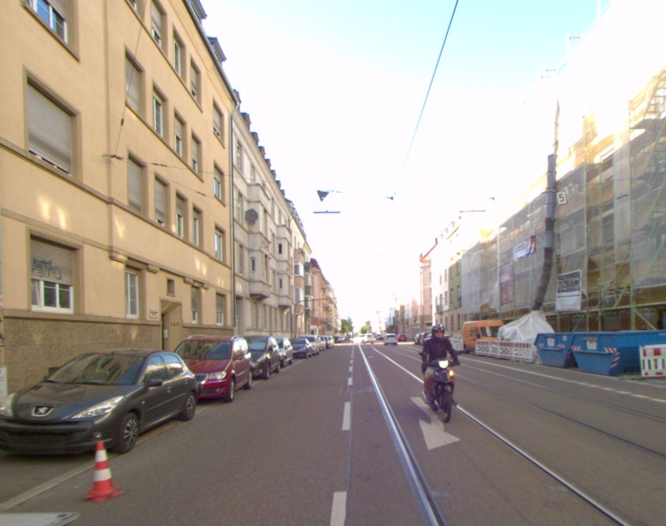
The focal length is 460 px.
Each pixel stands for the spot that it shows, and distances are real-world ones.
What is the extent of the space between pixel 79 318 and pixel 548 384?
13.2 meters

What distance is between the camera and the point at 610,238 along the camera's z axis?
22.7 meters

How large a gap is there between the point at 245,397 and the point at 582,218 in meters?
18.1

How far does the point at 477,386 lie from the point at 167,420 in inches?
342

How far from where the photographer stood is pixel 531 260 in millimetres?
27889

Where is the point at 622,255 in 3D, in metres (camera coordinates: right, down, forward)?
(13.88, -0.35, 21.08)

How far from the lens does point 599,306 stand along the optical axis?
64.2 feet

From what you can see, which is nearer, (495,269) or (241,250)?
(241,250)

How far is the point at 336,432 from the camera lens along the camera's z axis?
7641mm

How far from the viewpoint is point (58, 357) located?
37.1 feet

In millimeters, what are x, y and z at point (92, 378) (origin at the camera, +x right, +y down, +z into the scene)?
(-3626, 1797, 7137)

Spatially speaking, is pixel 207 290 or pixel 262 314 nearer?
pixel 207 290

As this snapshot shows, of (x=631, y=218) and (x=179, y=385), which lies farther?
(x=631, y=218)

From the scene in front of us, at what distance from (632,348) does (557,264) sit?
10613 millimetres

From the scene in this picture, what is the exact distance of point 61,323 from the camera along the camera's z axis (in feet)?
37.7

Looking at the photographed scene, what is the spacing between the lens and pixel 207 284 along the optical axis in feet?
73.3

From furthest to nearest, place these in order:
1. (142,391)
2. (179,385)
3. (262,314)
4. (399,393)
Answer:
(262,314)
(399,393)
(179,385)
(142,391)

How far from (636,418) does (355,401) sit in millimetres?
5941

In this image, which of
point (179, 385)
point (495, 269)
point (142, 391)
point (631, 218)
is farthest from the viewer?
point (495, 269)

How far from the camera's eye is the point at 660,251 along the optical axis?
51.8 ft

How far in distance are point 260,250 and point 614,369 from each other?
23.2 meters

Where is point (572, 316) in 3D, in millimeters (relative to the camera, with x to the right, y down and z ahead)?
(14361, 3158, 26049)

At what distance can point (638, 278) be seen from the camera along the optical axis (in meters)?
19.8
